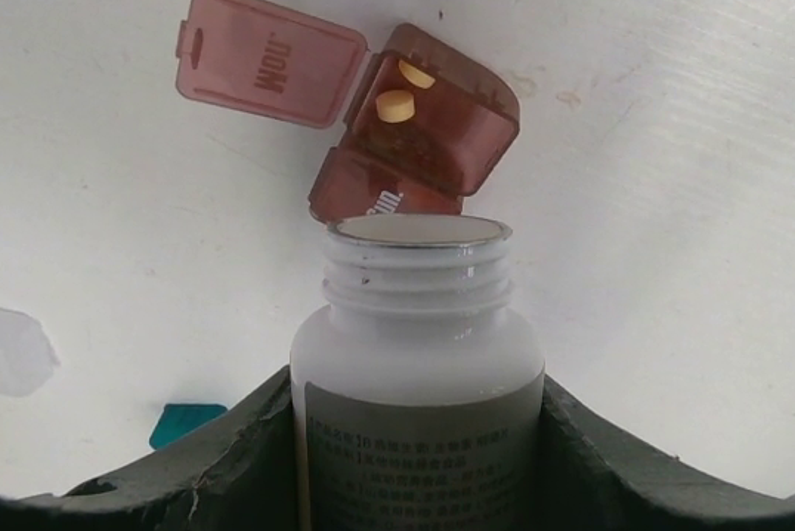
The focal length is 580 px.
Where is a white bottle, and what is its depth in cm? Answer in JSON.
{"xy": [417, 317], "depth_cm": 9.5}
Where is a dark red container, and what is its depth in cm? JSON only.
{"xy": [417, 129], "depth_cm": 15.1}
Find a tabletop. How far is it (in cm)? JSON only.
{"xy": [712, 241], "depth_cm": 18.0}
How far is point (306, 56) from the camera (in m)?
0.130
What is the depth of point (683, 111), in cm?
15.2
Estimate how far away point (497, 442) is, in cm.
10.0
